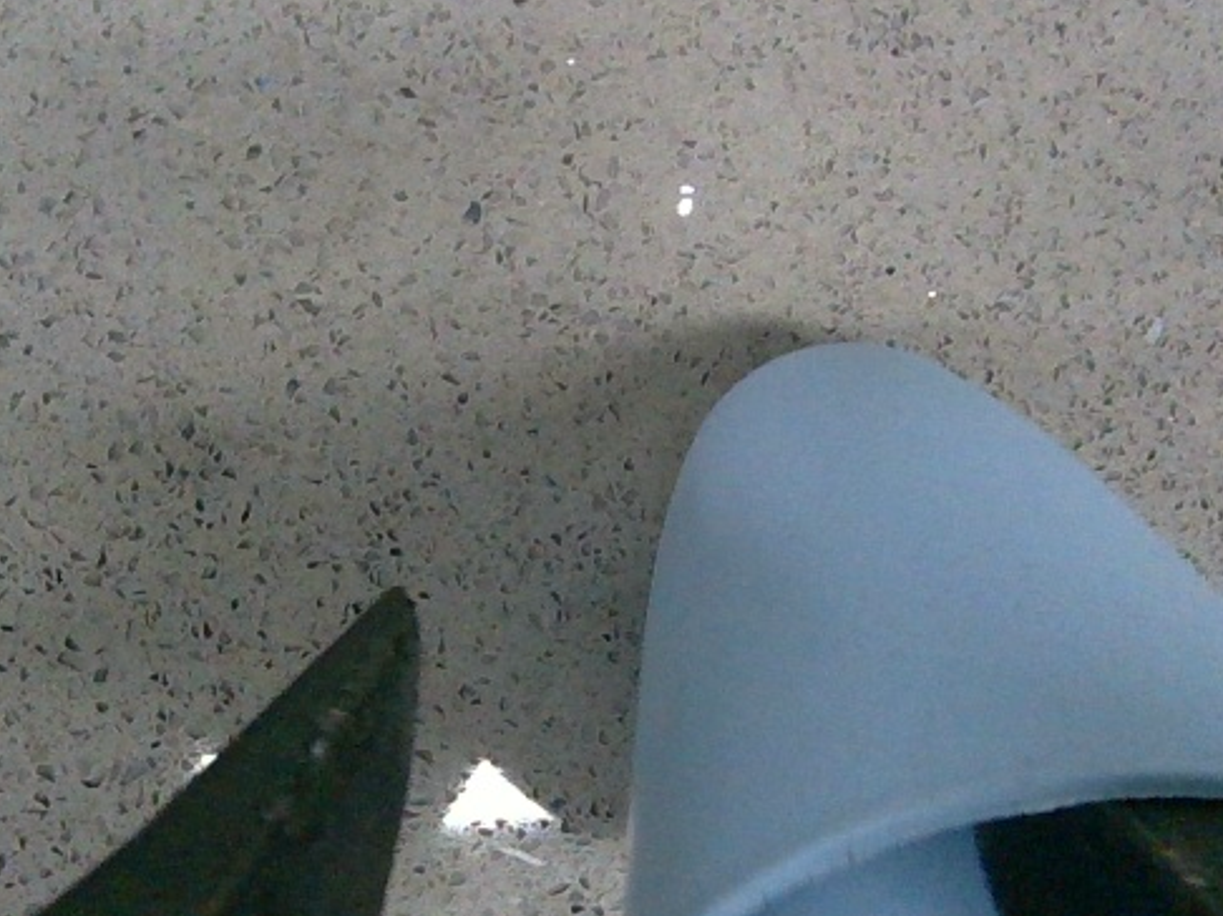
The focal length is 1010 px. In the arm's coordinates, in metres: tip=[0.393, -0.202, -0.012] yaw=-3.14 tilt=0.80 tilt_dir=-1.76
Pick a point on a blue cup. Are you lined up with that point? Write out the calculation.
Blue cup: at (909, 632)
Where the gripper would land if it went straight down: (668, 657)
Gap right in the image ≈ 0.013 m
Gap up in the image ≈ 0.001 m
Image right, in the arm's axes = (cos(yaw), sin(yaw)) = (cos(-3.14), sin(-3.14)) = (-1.000, -0.002)
Image up, in the arm's axes = (-sin(yaw), cos(yaw)) = (0.002, -1.000)
Move = gap right * image right + gap up * image up = 0.013 * (-1.000, -0.002) + 0.001 * (0.002, -1.000) = (-0.013, -0.001) m
Target = tip + move = (0.393, -0.202) + (-0.013, -0.001) = (0.380, -0.203) m
Length of the move = sqrt((-0.013)^2 + (-0.001)^2) = 0.013 m
Lined up (within 0.02 m)? 0.013 < 0.02, so yes
